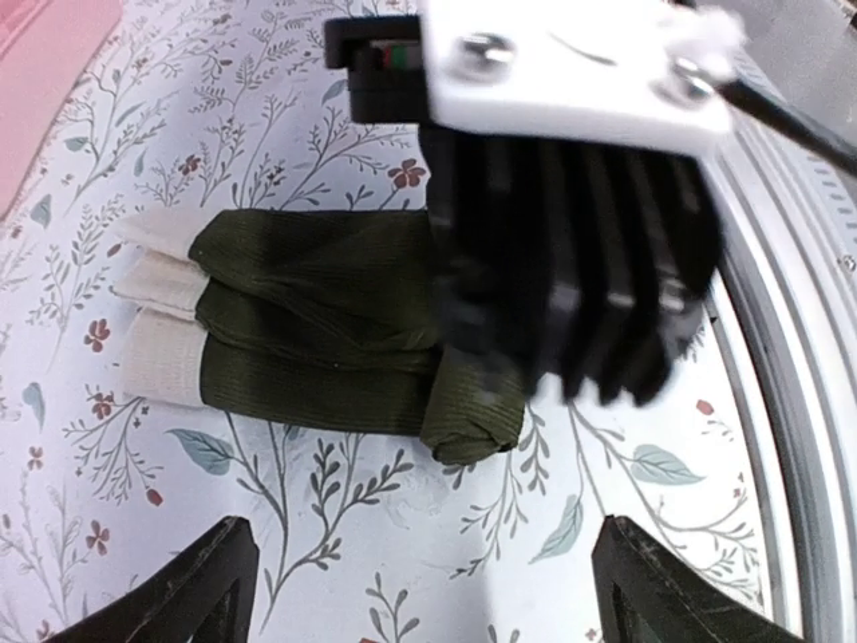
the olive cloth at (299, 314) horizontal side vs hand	left
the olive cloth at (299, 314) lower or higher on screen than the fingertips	higher
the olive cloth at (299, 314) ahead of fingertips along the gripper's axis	8.0 cm
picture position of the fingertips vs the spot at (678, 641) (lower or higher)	higher
